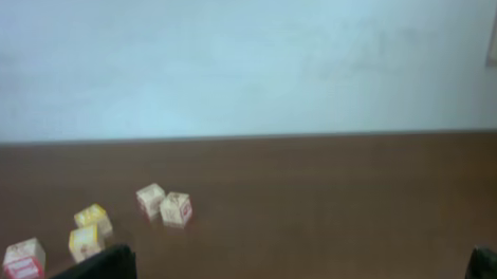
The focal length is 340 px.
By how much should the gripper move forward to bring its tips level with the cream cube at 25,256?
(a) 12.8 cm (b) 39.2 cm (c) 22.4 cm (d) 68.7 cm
c
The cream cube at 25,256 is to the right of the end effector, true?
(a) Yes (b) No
b
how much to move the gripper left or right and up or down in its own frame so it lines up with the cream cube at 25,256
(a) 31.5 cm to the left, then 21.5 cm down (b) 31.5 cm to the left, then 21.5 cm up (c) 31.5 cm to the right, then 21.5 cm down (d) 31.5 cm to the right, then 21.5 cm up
a
